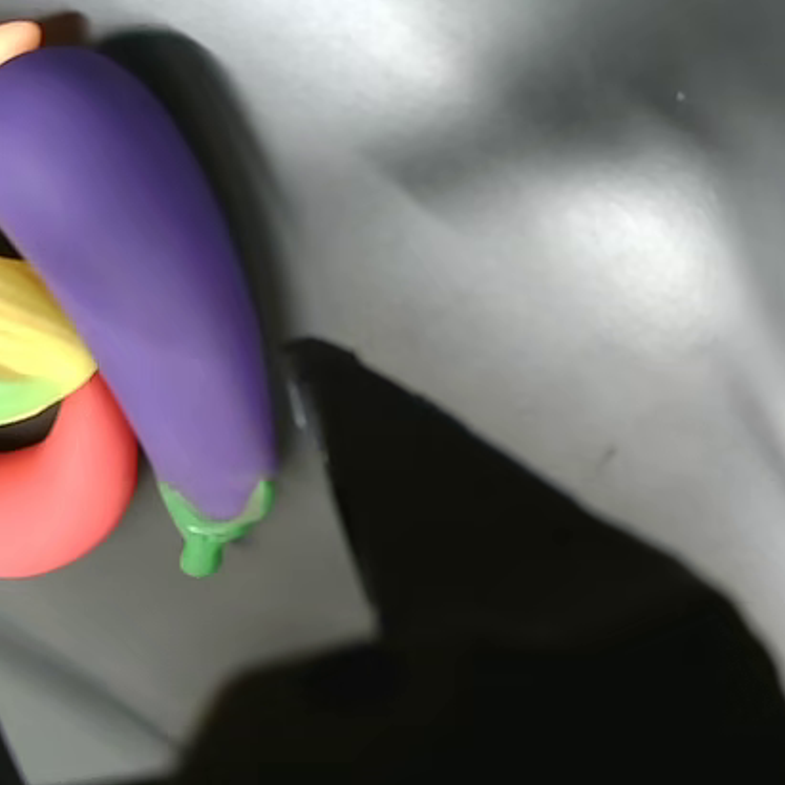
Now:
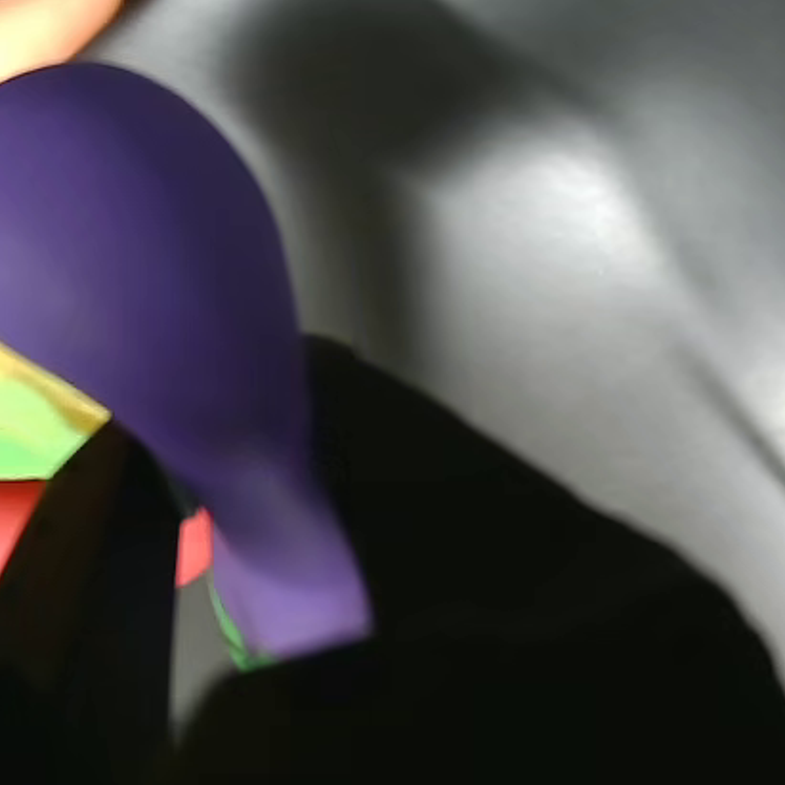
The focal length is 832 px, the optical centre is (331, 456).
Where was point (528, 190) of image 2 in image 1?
[362, 200]
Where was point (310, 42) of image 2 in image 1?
[182, 78]
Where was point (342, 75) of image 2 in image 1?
[207, 105]
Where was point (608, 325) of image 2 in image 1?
[446, 326]
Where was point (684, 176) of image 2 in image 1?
[503, 183]
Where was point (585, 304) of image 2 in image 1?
[423, 306]
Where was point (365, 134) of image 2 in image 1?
[227, 155]
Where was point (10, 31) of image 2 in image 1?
out of view
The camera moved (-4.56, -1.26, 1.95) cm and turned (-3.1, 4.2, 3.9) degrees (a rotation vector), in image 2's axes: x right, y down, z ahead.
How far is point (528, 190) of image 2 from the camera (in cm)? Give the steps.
Same point in image 1: (362, 200)
Lens distortion: too large to triangulate
Estimated depth ≈ 14.3 cm
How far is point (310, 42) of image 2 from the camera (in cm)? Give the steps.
Same point in image 1: (182, 78)
Lens distortion: too large to triangulate
Estimated depth ≈ 13.4 cm
